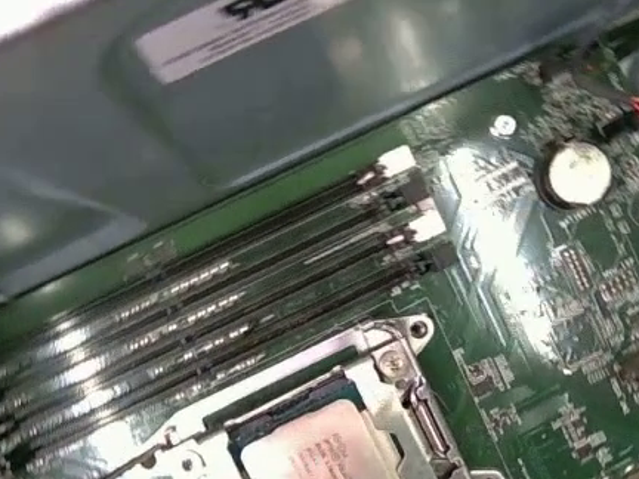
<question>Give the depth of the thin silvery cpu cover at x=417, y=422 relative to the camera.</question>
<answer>about 7.0 in</answer>
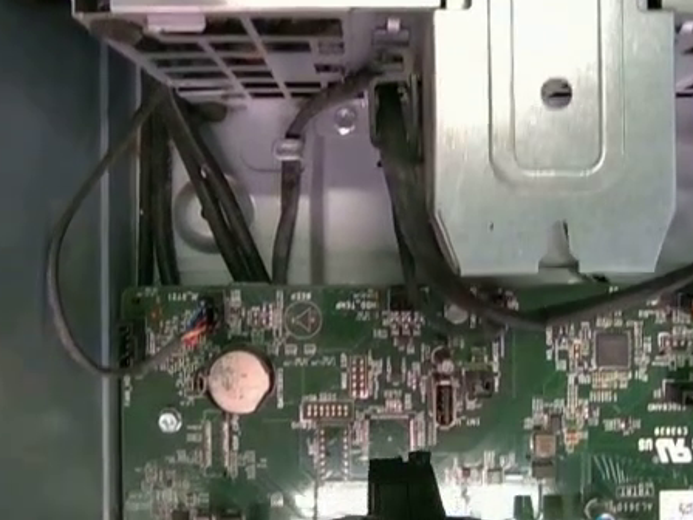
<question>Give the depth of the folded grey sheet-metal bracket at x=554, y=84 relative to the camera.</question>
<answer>about 4.7 in</answer>
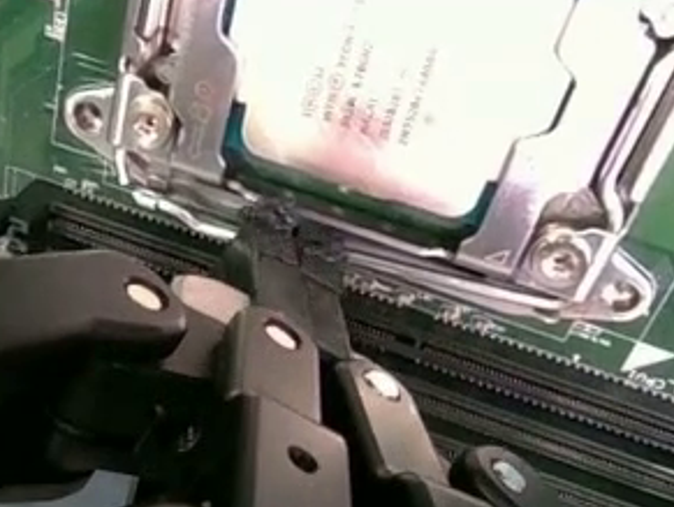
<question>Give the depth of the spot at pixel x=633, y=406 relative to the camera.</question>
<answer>about 6.4 in</answer>
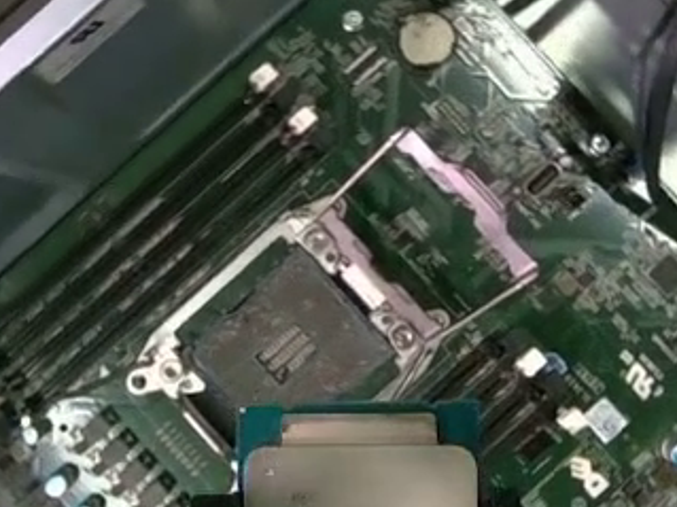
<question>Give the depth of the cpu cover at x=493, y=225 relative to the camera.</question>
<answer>about 12.1 in</answer>
